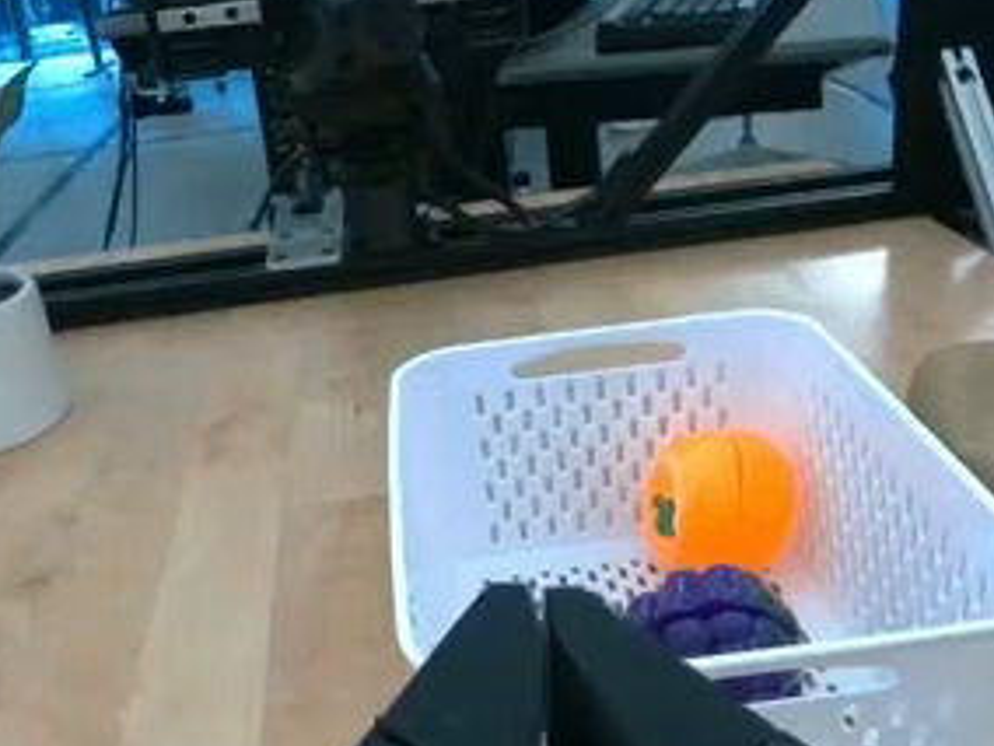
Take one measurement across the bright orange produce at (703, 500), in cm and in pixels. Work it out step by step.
Actual size ≈ 5.2 cm
Opposite edges: (645, 500), (799, 500)
Apparent size = 799 − 645 = 154 px
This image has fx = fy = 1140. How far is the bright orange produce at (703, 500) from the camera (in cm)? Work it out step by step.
Distance from the camera = focal length × actual size ÷ apparent size = 1140 × 5.2 ÷ 154 = 38.5 cm
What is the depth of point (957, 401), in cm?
46.3
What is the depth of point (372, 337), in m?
0.668
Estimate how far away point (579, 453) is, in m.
0.417
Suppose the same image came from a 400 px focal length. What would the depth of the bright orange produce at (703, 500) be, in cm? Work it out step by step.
Distance from the camera = focal length × actual size ÷ apparent size = 400 × 5.2 ÷ 154 = 13.5 cm
